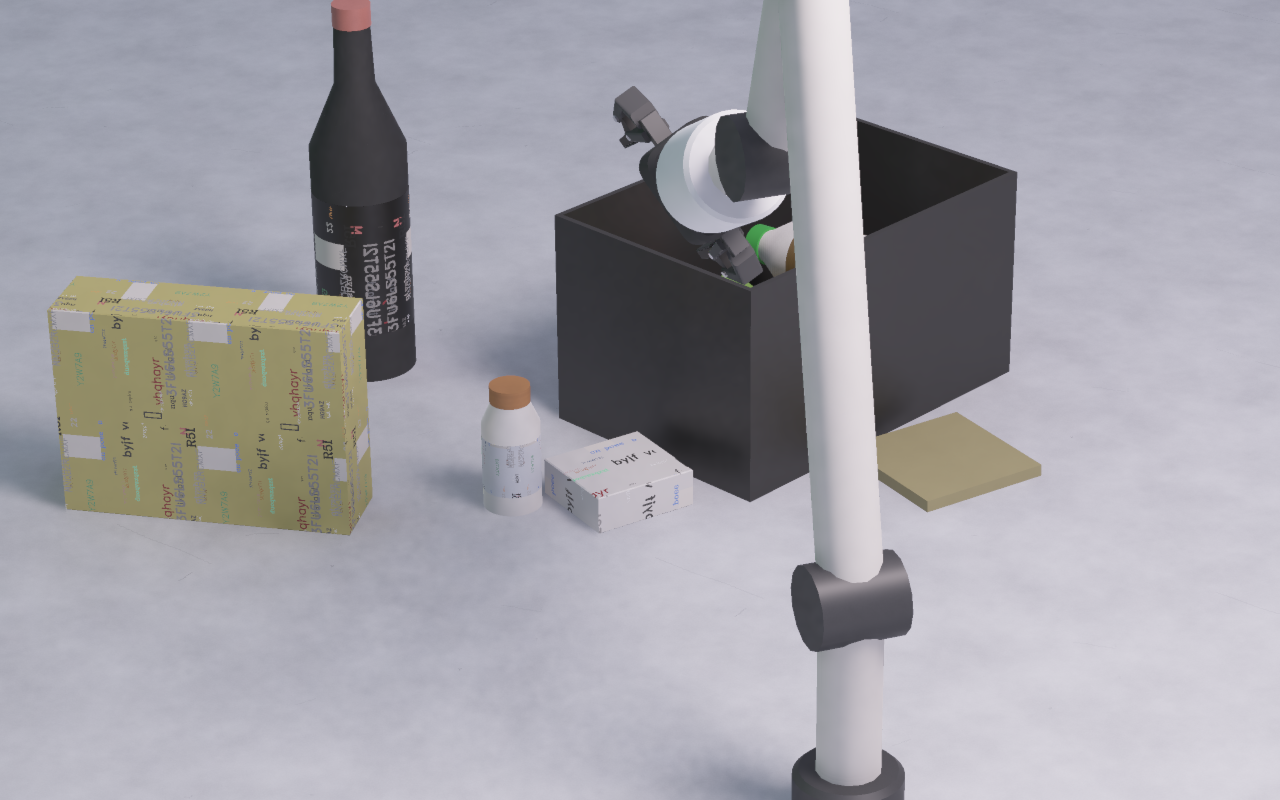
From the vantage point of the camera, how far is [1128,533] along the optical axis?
2.510 m

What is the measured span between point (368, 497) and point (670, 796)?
45.2cm

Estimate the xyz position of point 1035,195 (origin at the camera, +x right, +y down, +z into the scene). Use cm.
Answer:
(34.7, -17.9, 306.3)

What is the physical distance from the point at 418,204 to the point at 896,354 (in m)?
0.593

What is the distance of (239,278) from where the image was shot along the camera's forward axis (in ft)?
9.591

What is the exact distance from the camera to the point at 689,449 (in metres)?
2.587

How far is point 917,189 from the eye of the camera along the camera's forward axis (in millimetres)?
2748

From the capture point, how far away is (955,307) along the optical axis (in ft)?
8.758

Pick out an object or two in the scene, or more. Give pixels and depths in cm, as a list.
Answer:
- box (618, 482): 252.6 cm

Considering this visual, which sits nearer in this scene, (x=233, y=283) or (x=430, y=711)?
(x=430, y=711)

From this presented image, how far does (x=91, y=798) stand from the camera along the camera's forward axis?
2.212 metres

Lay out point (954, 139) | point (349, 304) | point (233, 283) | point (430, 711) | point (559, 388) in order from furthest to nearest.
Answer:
point (954, 139)
point (233, 283)
point (559, 388)
point (349, 304)
point (430, 711)

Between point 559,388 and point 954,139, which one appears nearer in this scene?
point 559,388

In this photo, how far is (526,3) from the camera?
351.6 centimetres

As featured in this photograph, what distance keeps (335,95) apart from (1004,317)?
546 mm

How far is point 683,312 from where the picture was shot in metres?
2.541

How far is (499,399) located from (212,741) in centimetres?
37.1

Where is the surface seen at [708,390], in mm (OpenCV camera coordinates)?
(50, -7, 2550)
